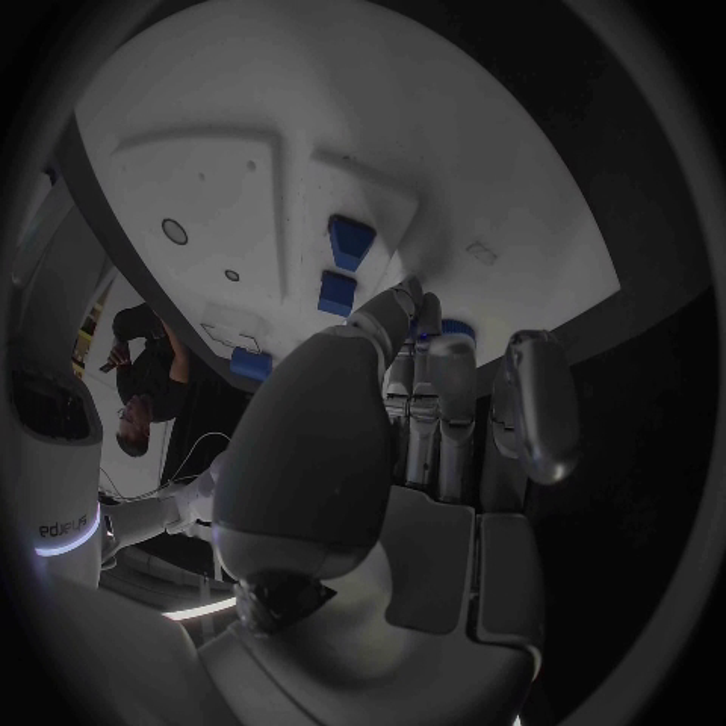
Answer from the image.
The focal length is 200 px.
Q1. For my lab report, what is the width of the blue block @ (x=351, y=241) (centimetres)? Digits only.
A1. 1.8

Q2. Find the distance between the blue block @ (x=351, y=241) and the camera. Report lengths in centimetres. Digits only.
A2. 9.1

